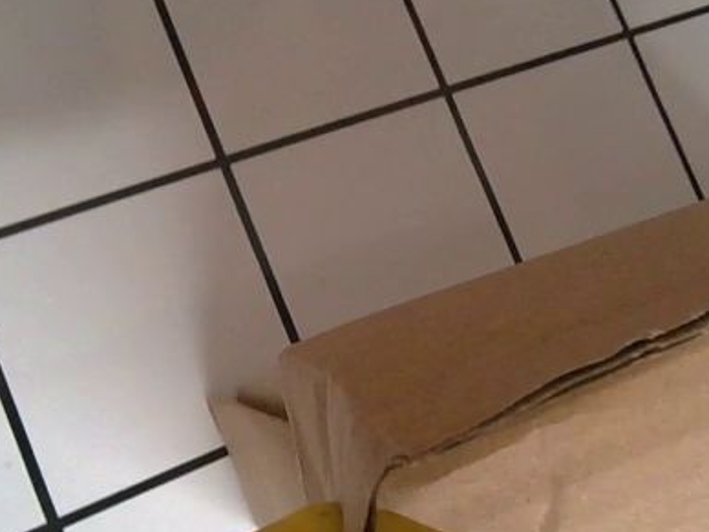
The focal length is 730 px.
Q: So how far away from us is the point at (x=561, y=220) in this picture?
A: 311 millimetres.
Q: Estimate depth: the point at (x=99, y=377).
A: 248 millimetres.
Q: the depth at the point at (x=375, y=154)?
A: 293 millimetres.
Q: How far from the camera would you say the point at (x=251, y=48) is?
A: 286 millimetres.
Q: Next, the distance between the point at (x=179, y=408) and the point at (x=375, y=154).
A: 125 millimetres.
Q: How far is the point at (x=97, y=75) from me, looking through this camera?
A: 267 millimetres.
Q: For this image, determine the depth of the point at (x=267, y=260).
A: 273 millimetres.
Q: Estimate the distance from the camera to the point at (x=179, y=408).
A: 254 millimetres.
